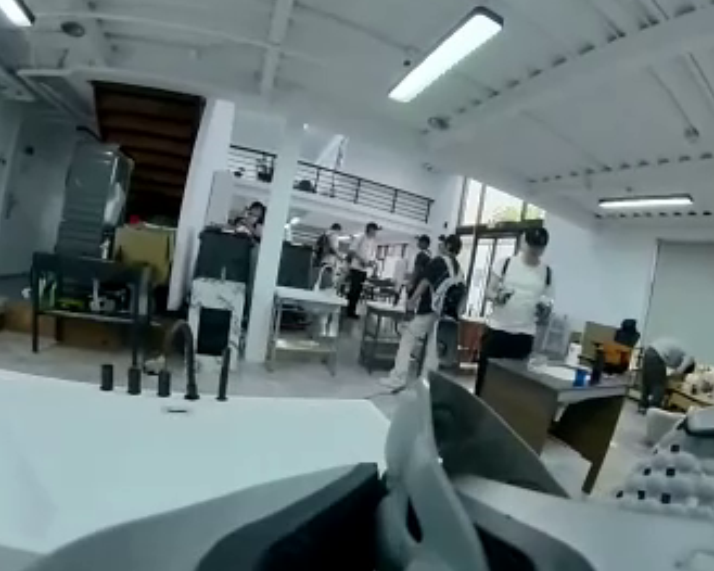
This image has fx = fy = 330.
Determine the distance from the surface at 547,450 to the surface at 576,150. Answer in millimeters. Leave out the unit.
3206
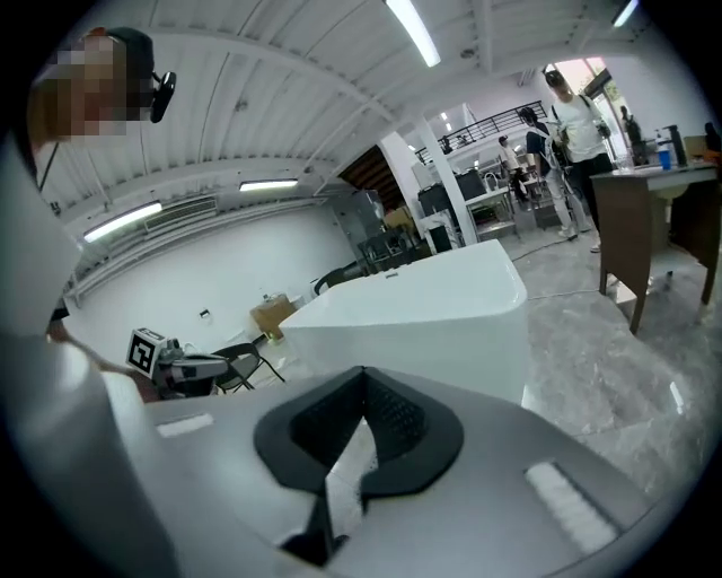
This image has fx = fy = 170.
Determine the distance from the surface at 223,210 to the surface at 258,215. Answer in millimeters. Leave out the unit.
760
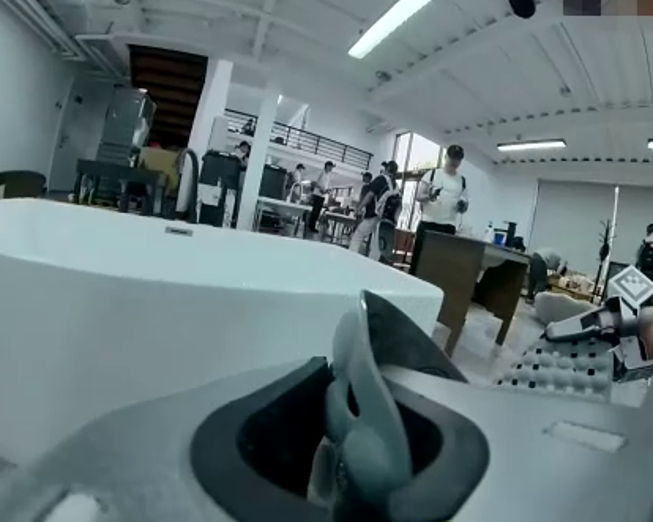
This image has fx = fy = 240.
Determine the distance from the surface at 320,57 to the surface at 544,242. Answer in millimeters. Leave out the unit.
5449
